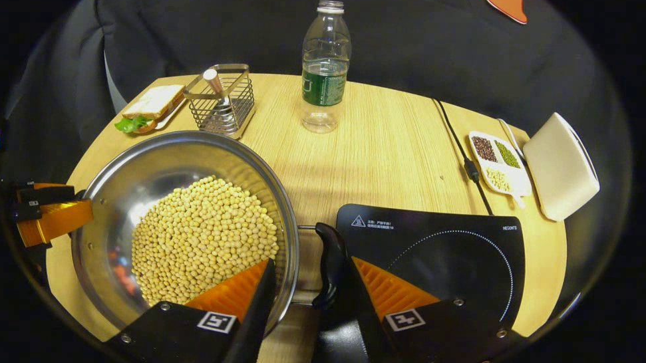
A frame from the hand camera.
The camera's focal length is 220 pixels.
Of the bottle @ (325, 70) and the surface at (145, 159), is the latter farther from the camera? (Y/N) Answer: N
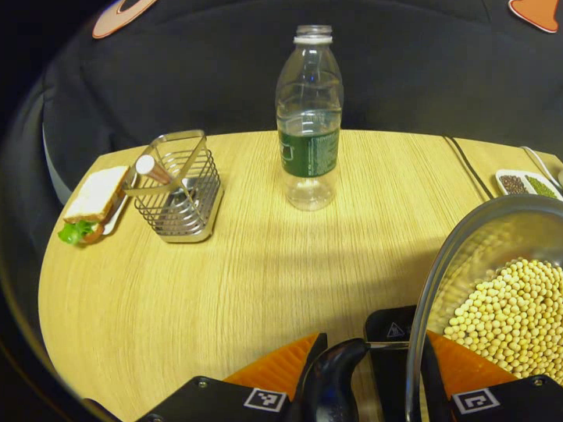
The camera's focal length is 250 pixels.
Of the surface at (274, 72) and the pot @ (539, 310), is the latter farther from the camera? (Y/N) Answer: N
